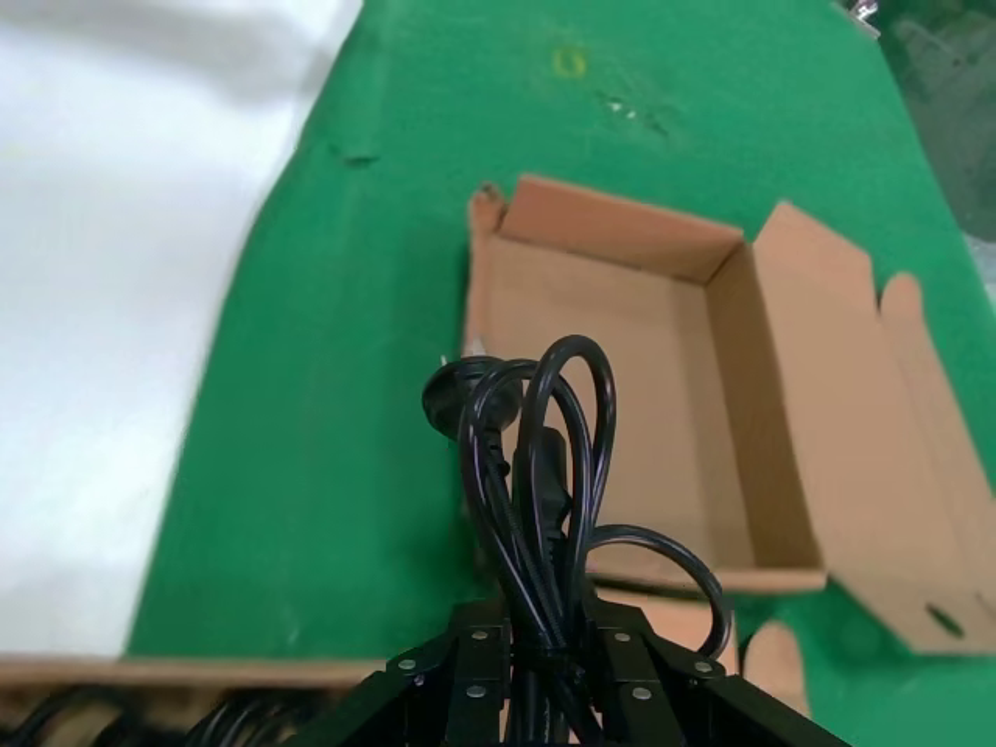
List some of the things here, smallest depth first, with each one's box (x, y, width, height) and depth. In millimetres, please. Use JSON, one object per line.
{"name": "open cardboard box", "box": [465, 177, 531, 477], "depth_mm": 379}
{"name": "white sheet", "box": [0, 0, 361, 655], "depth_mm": 397}

